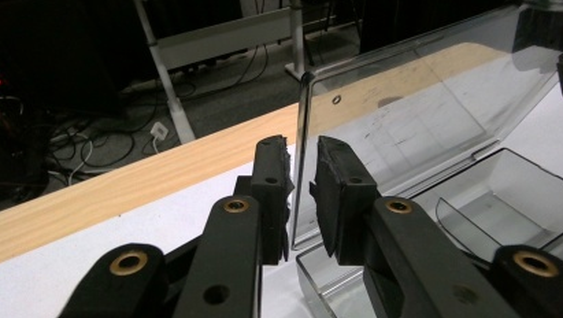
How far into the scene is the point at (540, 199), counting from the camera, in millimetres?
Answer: 213 millimetres.
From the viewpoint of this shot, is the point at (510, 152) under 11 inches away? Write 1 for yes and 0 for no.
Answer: 1
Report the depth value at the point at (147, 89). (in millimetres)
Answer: Around 1830 millimetres.
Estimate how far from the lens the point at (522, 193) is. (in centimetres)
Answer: That's 22.4 centimetres.
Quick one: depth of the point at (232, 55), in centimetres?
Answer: Maybe 204.3 centimetres.
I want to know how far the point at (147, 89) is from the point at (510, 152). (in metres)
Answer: I get 1.947 metres.
